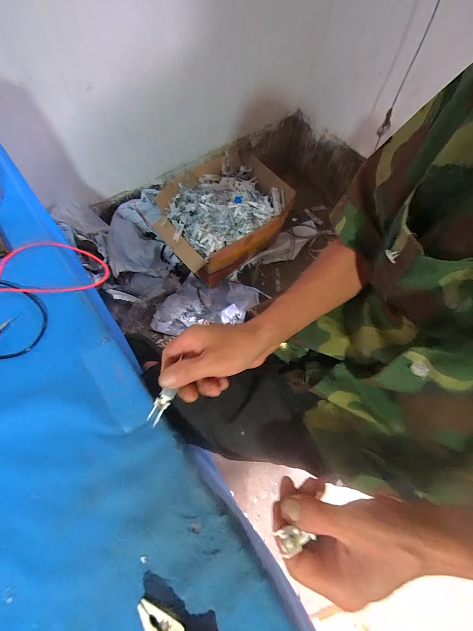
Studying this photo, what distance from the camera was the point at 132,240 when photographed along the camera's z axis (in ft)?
3.070

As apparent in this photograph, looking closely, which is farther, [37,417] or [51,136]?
[51,136]

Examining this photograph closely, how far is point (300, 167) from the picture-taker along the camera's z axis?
1204 millimetres

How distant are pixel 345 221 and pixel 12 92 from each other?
83.0 centimetres

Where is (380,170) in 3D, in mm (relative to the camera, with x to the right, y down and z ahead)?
(172, -174, 295)

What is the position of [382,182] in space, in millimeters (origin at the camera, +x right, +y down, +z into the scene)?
(173, -157, 292)

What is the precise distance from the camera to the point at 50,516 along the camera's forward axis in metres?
0.246

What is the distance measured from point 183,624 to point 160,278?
0.920 m

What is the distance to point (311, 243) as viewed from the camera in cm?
114.0

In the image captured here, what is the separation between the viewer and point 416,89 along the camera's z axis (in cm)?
76.2

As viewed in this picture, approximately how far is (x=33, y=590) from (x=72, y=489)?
0.078 meters

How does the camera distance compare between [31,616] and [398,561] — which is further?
[31,616]

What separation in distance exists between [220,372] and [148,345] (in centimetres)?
62.3

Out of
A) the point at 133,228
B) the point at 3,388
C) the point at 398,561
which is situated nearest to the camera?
the point at 398,561

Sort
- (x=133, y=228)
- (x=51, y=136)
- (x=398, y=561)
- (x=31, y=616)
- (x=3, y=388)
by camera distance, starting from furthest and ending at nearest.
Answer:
(x=133, y=228) > (x=51, y=136) > (x=3, y=388) > (x=31, y=616) > (x=398, y=561)

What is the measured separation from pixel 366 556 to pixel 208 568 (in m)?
0.146

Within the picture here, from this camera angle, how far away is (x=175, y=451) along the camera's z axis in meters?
0.273

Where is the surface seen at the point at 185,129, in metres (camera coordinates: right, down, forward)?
(-0.206, -0.747, 0.989)

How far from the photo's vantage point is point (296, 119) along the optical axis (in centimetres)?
114.4

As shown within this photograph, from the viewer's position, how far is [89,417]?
0.283 metres

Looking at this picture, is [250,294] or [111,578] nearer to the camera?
[111,578]

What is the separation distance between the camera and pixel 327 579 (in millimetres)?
202

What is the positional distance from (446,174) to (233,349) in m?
0.251
